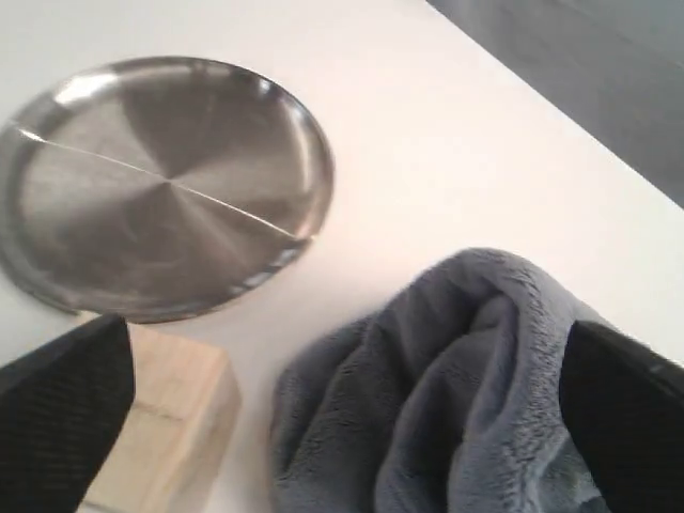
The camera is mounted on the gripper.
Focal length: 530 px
Q1. Quick one: depth of the spot at pixel column 673, row 377 in millimeters?
A1. 90

Q2. Depth-wise, which is further back, the spot at pixel column 189, row 418 or the spot at pixel column 672, row 155?
A2. spot at pixel column 672, row 155

Q3. Give me the range from the camera to the spot at pixel column 333, row 370. Answer in millimeters.
A3. 312

Q4. Let me know the depth of the spot at pixel column 213, row 268. Answer in millimeters.
A4. 381

Q5. ok so the spot at pixel column 222, row 268 and the spot at pixel column 49, row 58, which one is further away from the camera in this shot
A5. spot at pixel column 49, row 58

